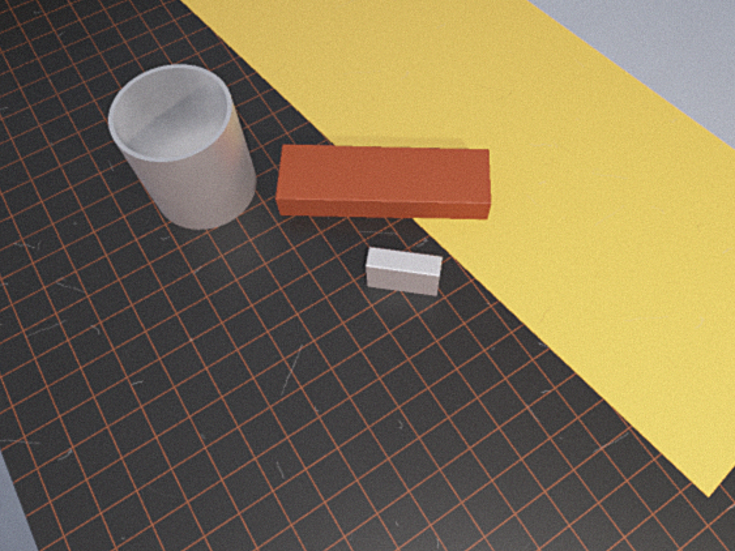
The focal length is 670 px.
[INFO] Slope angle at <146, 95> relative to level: 90°
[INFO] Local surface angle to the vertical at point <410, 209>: 0°
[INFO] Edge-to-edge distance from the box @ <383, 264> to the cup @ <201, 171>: 115 mm
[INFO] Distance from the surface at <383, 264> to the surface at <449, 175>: 97 mm
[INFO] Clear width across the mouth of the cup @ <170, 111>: 78 mm
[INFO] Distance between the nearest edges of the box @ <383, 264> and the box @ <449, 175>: 44 mm
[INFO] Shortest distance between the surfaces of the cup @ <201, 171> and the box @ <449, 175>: 23 mm
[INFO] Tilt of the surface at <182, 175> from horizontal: 90°
